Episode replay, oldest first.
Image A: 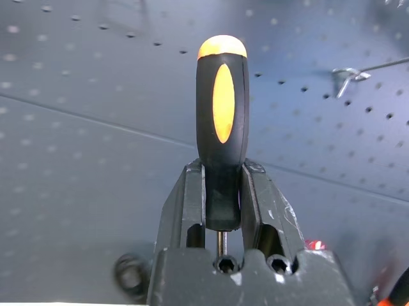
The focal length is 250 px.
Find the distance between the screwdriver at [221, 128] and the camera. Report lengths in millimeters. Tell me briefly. I'd say 108 mm.
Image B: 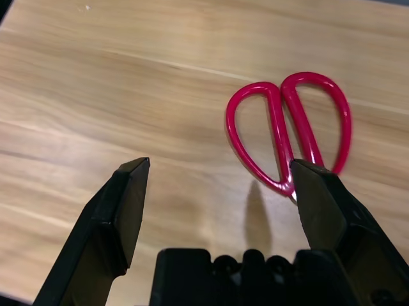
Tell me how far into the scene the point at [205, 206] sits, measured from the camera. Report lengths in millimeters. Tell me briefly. Depth: 169 mm.
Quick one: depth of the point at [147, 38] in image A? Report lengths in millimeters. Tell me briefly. It's about 225 mm away.
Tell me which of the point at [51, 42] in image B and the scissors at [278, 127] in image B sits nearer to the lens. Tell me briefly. The scissors at [278, 127] in image B.
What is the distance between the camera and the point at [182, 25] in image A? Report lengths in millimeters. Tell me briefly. The point at [182, 25] in image A sits about 225 mm away.
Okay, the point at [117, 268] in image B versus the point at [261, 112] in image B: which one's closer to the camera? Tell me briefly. It's the point at [117, 268] in image B.
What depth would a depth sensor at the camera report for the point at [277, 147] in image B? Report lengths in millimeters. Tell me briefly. About 176 mm from the camera.
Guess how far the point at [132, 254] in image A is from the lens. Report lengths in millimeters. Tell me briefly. 262 mm or so.
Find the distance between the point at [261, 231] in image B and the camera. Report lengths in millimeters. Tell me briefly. About 163 mm.
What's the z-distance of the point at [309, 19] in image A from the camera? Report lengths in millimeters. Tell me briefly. That's 234 mm.
